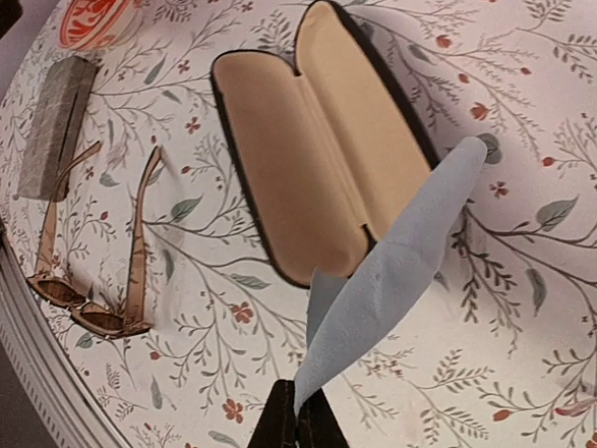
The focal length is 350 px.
Prompt: Can you tell how far point x=553, y=311 is from the camera? (in cm) Return JSON.
Response: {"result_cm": 15.8}

Prompt: Depth-wise, which is further back, point x=111, y=178 or point x=564, y=411? Return JSON.
Response: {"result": "point x=111, y=178"}

Prompt: Taking depth into account, what's the distance between point x=520, y=104 and point x=111, y=178? (in cm) Return JSON.
Response: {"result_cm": 32.8}

Prompt: Camera-to-point x=520, y=104 range? (in cm) Return JSON.
Response: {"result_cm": 17.6}

Prompt: Which one is farther, camera-wise: point x=519, y=225 or point x=186, y=23? Return JSON.
Response: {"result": "point x=186, y=23"}

Prompt: How far away from the viewer does point x=575, y=373 sit? (in cm) Return JSON.
Response: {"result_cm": 14.7}

Prompt: I want to know how far point x=564, y=411 is from point x=186, y=23. (in cm) Return JSON.
Response: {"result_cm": 42.2}

Prompt: Please give distance of point x=575, y=373 from point x=519, y=225. (in cm) Return JSON.
Response: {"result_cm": 9.8}

